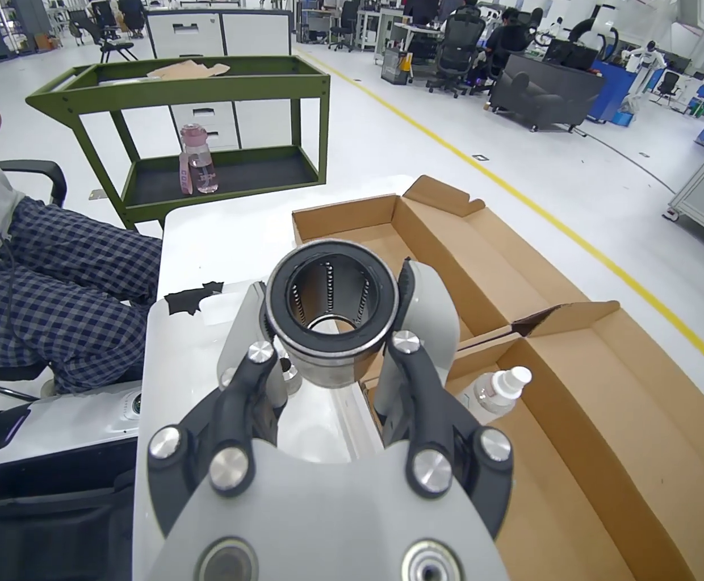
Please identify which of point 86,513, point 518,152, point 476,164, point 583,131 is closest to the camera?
point 86,513

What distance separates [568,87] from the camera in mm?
2768

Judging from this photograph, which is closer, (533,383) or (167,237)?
(533,383)

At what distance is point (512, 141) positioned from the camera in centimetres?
275.6

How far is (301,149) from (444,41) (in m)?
3.750

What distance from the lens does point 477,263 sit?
0.443 m

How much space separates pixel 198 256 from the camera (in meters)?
0.487

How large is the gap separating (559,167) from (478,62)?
2.372m

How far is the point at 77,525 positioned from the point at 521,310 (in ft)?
2.835

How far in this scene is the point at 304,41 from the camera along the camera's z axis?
4.900 metres

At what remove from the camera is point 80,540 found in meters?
0.426

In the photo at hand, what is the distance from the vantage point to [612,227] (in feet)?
6.070

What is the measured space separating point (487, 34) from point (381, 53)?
2.003 meters

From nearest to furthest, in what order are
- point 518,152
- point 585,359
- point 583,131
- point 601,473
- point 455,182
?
point 601,473 → point 585,359 → point 455,182 → point 518,152 → point 583,131

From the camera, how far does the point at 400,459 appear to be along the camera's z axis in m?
0.062

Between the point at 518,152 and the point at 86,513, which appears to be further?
the point at 518,152

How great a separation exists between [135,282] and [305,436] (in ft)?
1.859

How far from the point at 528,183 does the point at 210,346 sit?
8.409 feet

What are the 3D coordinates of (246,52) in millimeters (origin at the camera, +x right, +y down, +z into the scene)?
(-578, -1292, 1353)

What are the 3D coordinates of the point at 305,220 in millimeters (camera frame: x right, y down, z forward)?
(-89, -128, 489)

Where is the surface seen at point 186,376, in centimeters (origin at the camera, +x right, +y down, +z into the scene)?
(-21.9, 11.4, 34.5)

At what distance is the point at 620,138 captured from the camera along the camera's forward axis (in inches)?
140.83
